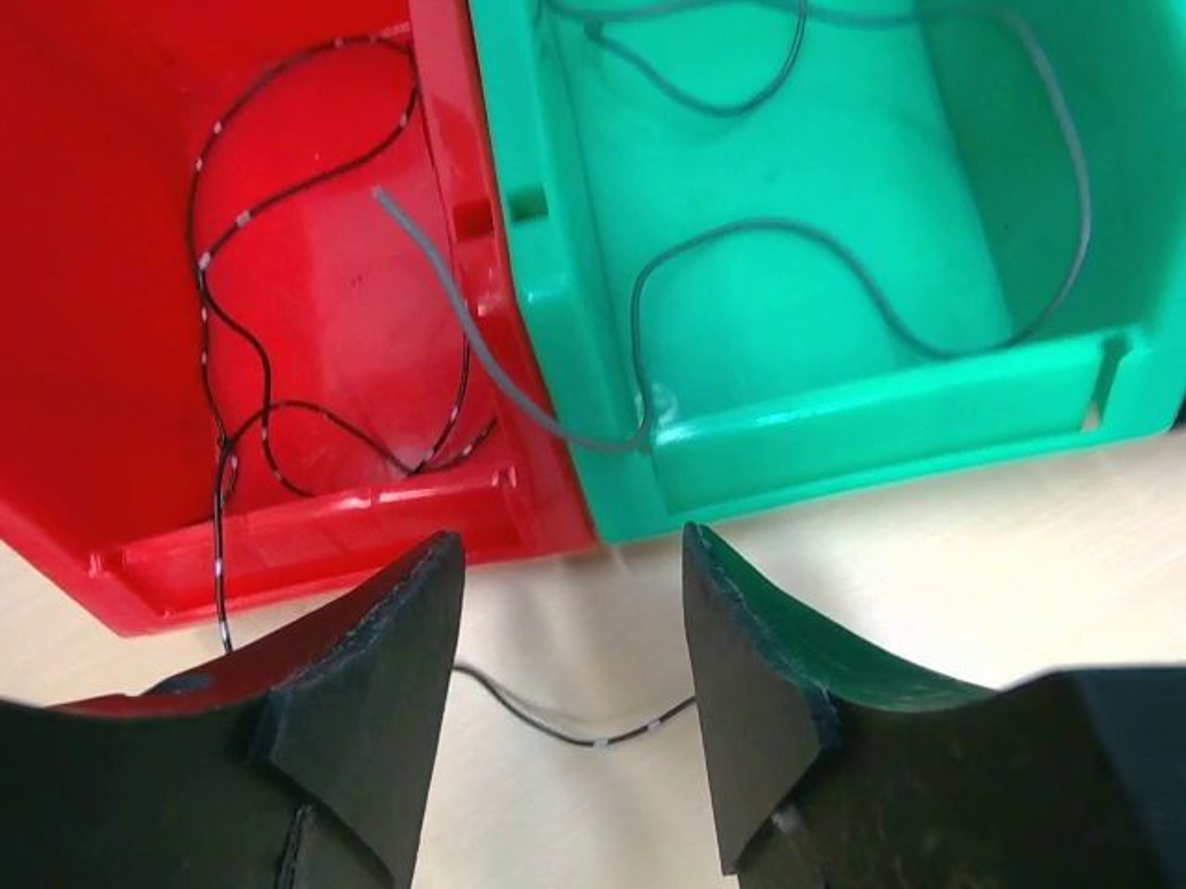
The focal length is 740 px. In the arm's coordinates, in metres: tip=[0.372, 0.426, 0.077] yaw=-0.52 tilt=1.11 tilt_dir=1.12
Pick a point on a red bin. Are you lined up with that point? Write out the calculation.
Red bin: at (110, 280)
Going straight down, the gripper lands at: (585, 552)
Error right in the image ~ -0.124 m
Error up in the image ~ 0.071 m
Image right, in the arm's axes = (cos(yaw), sin(yaw)) = (cos(-0.52), sin(-0.52)) = (0.868, -0.497)
Image up, in the arm's axes = (-sin(yaw), cos(yaw)) = (0.497, 0.868)
Move = error right * image right + error up * image up = -0.124 * (0.868, -0.497) + 0.071 * (0.497, 0.868) = (-0.072, 0.123) m
New position = tip + move = (0.372, 0.426) + (-0.072, 0.123) = (0.300, 0.549) m
Length of the move = sqrt((-0.072)**2 + 0.123**2) = 0.143 m
Lined up (within 0.02 m)? 0.143 >= 0.02, so no
